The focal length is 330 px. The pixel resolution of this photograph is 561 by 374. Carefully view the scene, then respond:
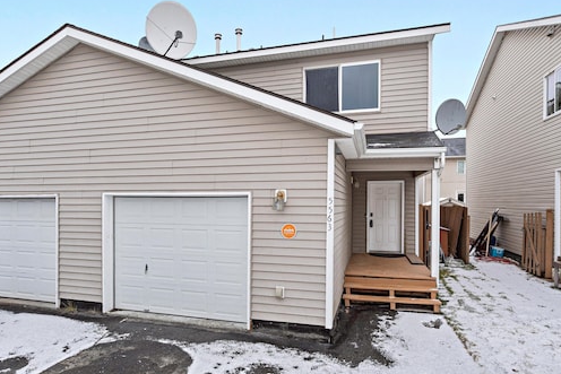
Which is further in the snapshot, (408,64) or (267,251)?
(408,64)

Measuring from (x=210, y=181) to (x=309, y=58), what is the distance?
14.3 ft

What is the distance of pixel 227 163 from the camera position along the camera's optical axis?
4.84m

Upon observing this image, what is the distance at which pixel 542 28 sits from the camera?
9.13 metres

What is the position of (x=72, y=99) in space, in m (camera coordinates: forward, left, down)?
(5.43, 3.56, -1.50)

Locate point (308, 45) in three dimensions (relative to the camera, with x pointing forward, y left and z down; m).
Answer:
(7.32, -0.61, -3.18)

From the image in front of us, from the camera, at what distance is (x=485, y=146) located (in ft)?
46.5

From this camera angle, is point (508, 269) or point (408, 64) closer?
point (408, 64)

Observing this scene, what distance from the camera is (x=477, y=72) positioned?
45.3 ft

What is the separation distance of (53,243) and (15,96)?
274 centimetres

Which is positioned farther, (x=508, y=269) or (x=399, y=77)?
(x=508, y=269)

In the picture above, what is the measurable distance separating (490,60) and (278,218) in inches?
486

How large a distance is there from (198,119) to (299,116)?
1.59m

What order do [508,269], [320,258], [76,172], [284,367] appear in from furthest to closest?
[508,269]
[76,172]
[320,258]
[284,367]

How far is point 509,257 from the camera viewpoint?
11127mm

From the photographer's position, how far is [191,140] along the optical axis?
195 inches

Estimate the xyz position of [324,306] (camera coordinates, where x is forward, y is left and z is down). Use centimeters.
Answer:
(456, -57, 160)

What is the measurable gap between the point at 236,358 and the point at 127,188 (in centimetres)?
308

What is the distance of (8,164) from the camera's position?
571cm

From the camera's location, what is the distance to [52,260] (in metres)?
5.63

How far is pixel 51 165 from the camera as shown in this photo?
5527 millimetres

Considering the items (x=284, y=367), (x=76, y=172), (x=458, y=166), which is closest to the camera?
(x=284, y=367)

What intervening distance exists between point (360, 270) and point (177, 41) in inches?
238
